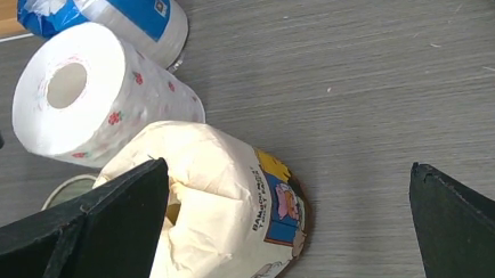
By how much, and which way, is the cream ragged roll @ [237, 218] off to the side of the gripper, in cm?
3.0 cm to the left
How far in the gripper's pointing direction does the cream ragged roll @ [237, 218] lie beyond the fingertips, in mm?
39 mm
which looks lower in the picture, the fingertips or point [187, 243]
point [187, 243]
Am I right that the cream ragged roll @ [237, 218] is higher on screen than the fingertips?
no
